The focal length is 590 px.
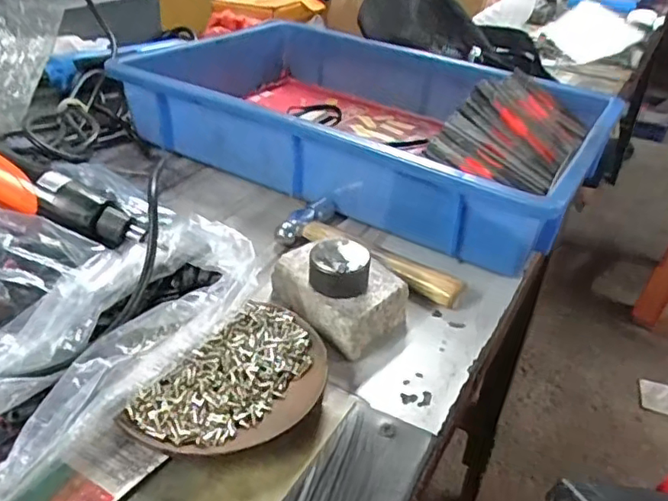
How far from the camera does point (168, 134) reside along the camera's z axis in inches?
22.47

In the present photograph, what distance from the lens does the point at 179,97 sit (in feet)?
1.732

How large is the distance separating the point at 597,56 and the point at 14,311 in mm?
1008

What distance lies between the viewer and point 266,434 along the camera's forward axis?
29.3 centimetres

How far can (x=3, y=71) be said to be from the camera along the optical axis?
512mm

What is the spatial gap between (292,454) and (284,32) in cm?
58.9

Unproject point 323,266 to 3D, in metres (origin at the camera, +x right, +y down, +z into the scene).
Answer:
(-0.006, 0.010, 0.361)

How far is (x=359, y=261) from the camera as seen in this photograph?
365mm

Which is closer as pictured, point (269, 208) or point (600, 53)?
point (269, 208)

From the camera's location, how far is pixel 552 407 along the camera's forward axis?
120.8 cm

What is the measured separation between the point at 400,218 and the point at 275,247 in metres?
0.104

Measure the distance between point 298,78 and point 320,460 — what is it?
59.1cm

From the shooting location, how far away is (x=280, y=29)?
0.750 metres

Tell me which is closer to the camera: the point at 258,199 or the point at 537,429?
the point at 258,199

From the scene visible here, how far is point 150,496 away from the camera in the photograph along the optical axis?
280mm

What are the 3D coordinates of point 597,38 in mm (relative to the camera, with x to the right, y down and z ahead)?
(481, -387, 1050)

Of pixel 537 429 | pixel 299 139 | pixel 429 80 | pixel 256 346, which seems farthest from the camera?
pixel 537 429

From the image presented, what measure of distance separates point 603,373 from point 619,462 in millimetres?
239

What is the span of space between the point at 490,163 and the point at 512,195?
9.5 cm

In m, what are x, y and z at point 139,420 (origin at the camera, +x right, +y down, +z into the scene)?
(-0.096, 0.084, 0.299)

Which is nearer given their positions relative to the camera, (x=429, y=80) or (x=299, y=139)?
(x=299, y=139)

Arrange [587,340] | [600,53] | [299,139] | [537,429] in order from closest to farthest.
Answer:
[299,139] → [600,53] → [537,429] → [587,340]

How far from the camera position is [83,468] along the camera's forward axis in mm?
288
